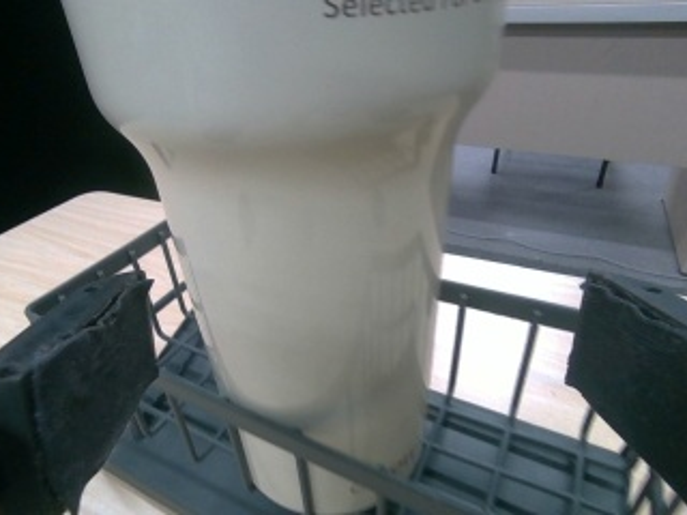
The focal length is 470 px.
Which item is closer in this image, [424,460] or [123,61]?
[123,61]

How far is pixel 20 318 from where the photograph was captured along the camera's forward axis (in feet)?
1.118

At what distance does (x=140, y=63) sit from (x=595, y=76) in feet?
4.866

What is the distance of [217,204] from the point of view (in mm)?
99

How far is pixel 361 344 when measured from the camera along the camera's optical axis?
123mm

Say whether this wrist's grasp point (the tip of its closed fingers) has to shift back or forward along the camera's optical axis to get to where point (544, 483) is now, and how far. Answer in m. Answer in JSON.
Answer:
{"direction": "forward", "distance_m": 0.082}

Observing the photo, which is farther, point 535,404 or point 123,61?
point 535,404

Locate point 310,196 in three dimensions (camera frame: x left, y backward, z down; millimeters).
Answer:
(7, -96, -13)

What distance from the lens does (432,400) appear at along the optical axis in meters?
0.228

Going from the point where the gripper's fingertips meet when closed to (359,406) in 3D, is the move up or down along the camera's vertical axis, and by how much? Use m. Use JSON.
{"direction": "down", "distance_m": 0.037}

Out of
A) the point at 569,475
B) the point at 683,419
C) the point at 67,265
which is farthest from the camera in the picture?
the point at 67,265

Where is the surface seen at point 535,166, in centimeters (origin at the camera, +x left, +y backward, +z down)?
(-84.8, -211.6, -40.5)

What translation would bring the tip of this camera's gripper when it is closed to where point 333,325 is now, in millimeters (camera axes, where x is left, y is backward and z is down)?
(5, -4, 10)

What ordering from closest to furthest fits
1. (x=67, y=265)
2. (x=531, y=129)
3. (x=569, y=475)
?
(x=569, y=475) < (x=67, y=265) < (x=531, y=129)

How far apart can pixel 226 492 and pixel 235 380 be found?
0.336 feet

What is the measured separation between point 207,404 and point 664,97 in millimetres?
1502

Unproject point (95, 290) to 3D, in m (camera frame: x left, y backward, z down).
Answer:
(0.045, -0.082, 0.006)

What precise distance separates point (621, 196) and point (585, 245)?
45.0cm

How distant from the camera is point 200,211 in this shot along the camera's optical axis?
10.3 centimetres

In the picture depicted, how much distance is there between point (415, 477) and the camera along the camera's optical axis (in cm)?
20.2

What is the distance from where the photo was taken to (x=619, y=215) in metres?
1.730

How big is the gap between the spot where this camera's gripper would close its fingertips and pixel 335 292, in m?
0.005

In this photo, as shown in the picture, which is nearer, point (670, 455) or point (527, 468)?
point (670, 455)

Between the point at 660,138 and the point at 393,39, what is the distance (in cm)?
153.7

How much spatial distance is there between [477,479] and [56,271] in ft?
1.227

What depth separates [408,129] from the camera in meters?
0.093

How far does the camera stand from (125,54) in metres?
0.083
